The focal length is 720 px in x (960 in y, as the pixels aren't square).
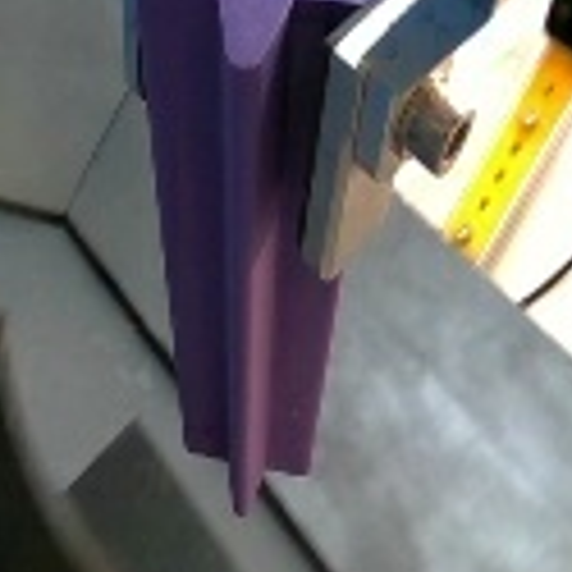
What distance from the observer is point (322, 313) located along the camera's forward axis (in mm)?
158

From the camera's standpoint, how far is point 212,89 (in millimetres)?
123

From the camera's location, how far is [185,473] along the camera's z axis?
1.305ft

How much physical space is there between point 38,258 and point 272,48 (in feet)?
1.281

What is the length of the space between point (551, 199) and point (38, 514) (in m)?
0.492

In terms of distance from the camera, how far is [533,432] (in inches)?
17.96

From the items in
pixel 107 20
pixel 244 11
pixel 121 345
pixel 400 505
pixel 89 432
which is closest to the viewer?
pixel 244 11

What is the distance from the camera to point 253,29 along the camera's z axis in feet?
0.367

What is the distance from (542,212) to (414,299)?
16.2cm

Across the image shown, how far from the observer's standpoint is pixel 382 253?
519mm

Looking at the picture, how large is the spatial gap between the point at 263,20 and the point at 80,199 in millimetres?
445

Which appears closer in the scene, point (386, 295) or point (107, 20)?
point (386, 295)

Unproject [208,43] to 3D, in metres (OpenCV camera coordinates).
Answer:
(-0.013, -0.031, 0.120)

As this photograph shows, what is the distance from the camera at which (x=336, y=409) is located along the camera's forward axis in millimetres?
454

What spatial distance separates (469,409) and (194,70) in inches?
14.68

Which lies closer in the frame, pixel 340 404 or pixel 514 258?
pixel 340 404

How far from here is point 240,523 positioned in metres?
0.398

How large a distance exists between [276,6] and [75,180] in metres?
0.446

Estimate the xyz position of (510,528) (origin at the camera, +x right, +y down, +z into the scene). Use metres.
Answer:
(0.126, 0.104, 0.424)

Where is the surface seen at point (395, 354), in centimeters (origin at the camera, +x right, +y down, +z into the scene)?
(7.0, 3.3, 47.7)

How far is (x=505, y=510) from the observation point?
429mm

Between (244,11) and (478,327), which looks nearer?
(244,11)

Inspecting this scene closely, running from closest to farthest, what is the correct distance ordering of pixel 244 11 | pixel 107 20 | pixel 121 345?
pixel 244 11 < pixel 121 345 < pixel 107 20
